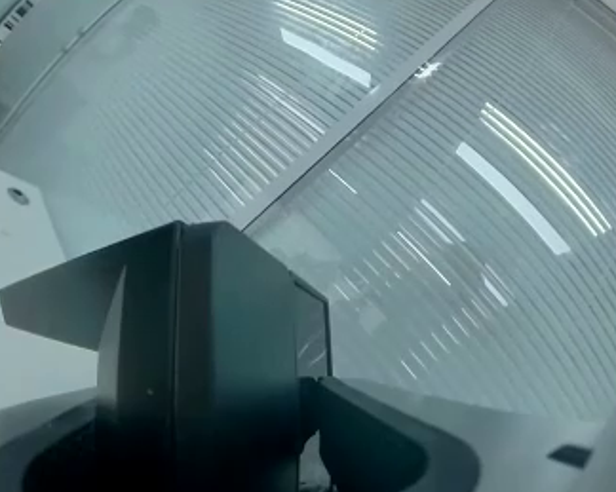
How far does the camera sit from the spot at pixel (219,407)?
Around 7.8 cm

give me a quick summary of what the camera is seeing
A dark gripper part sits in front of large lined, see-through panels with bright strip-light reflections and a diagonal bar between them.

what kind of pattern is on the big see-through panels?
thin parallel lines

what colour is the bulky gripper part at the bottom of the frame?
It's black.

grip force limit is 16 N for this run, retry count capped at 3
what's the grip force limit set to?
16 N

